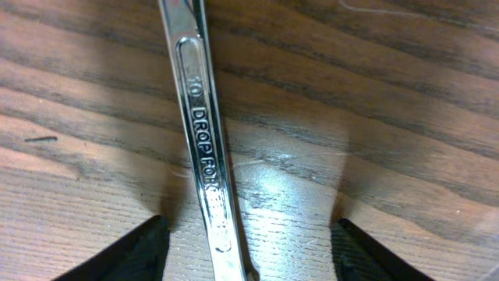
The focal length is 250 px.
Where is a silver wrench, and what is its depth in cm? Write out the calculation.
Position in the image: (198, 78)
Opposite edges: (188, 142), (222, 136)
Apparent size = sqrt((222 - 188)^2 + (142 - 136)^2) = 35 px
True size: about 1.0 cm
Distance = focal length * true size / apparent size = 250 * 1.0 / 35 = 7.1 cm
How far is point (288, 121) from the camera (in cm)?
7.6
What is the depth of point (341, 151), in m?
0.081
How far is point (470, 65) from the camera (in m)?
0.068
